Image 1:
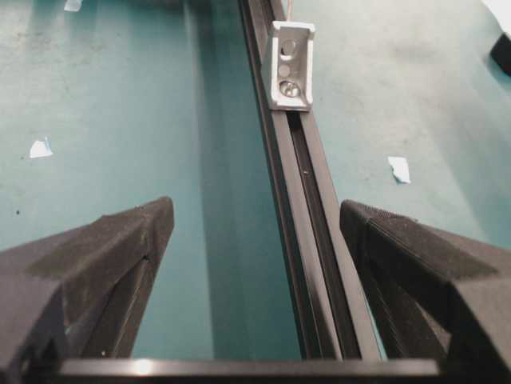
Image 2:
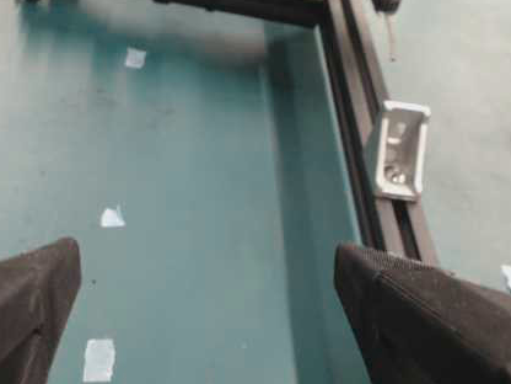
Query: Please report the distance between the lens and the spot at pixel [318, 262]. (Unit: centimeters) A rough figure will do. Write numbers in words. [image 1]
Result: Eighteen centimetres.
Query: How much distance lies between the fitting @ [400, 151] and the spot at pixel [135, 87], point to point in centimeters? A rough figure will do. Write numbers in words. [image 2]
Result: Fourteen centimetres.
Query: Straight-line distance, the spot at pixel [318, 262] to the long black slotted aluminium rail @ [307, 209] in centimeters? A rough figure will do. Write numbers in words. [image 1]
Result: Two centimetres.
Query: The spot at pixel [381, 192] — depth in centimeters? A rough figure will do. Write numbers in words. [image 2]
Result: Thirty-one centimetres.
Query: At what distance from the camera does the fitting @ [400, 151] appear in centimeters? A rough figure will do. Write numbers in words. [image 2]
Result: Thirty-three centimetres.
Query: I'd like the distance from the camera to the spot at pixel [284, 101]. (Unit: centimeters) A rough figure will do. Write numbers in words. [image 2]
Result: Forty-two centimetres.
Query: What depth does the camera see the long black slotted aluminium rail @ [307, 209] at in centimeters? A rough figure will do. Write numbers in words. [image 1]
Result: Nineteen centimetres.
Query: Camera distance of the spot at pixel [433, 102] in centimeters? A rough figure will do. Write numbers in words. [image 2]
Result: Forty-five centimetres.
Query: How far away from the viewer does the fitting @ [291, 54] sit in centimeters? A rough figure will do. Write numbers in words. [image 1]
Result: Twenty-three centimetres.
